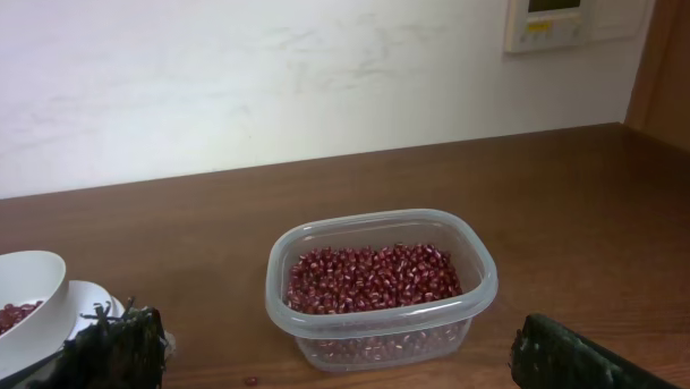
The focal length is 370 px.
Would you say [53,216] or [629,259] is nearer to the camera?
[629,259]

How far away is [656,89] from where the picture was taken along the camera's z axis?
593 mm

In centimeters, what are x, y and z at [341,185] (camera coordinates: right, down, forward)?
(-0.5, -1.3, 53.4)

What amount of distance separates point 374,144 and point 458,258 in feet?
1.183

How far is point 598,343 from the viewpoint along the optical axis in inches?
10.88

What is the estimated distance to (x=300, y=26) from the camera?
0.531 metres

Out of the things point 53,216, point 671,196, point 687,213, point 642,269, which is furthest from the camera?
point 53,216

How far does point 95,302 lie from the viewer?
30.6 cm

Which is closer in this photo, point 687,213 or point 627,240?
point 627,240

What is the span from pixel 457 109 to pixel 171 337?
52.2 cm

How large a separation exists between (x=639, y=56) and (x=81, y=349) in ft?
2.625

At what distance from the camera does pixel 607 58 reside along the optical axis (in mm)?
599

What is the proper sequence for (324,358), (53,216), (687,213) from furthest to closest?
(53,216)
(687,213)
(324,358)

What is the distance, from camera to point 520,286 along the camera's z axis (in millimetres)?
333

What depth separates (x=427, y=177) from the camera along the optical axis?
53.4cm

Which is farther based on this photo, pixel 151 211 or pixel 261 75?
pixel 261 75

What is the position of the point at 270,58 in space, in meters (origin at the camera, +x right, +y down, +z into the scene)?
(-0.111, -0.202, 0.546)

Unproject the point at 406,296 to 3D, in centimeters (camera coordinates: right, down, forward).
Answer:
(4.8, 8.0, 28.8)

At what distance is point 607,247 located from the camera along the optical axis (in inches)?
14.57

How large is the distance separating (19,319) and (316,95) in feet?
1.447

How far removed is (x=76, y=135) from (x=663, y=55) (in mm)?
930

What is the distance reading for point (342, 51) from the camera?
21.74 inches

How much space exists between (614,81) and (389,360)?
0.637 metres
